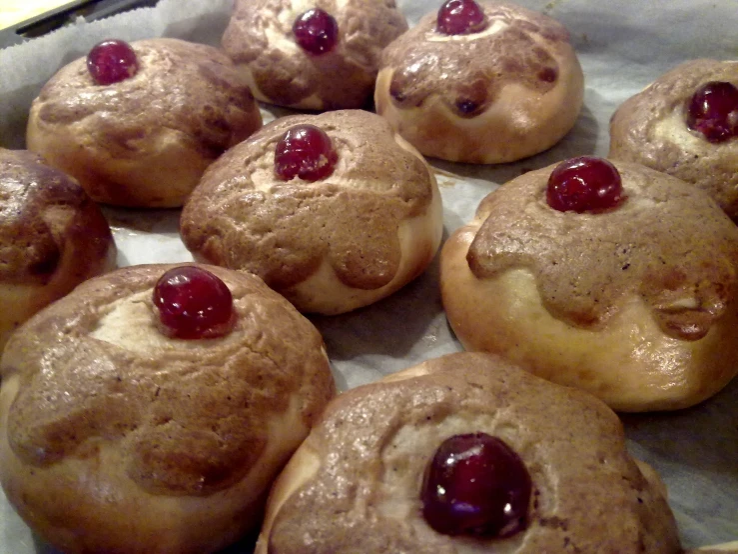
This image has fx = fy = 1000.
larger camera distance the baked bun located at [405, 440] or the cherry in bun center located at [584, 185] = The cherry in bun center
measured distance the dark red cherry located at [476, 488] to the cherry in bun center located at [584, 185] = 9.7 cm
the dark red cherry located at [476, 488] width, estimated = 2.0 cm
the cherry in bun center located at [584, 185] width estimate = 1.9 cm
